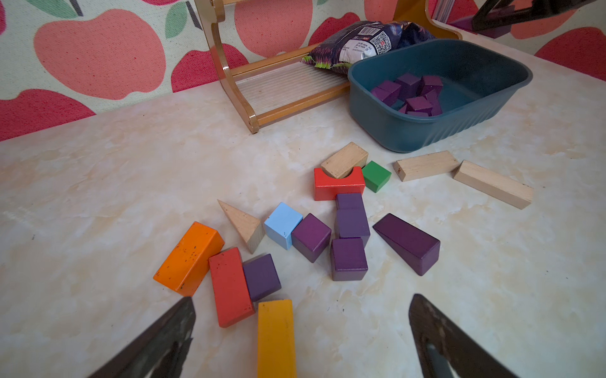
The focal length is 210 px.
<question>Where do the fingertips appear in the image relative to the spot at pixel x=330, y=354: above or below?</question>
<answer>Above</answer>
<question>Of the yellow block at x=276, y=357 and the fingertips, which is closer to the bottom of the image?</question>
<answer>The yellow block at x=276, y=357</answer>
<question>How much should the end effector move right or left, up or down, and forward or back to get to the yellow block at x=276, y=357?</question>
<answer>0.7 inches left, 3.8 inches down and 1.1 inches forward</answer>
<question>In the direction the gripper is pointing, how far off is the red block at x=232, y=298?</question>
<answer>2.5 inches</answer>
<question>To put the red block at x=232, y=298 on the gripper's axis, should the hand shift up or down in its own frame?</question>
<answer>Down</answer>
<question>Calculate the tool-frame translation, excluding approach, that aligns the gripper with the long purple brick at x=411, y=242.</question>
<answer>4.4 inches right and 2.2 inches down</answer>
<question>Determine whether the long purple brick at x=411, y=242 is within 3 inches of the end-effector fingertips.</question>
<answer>No</answer>
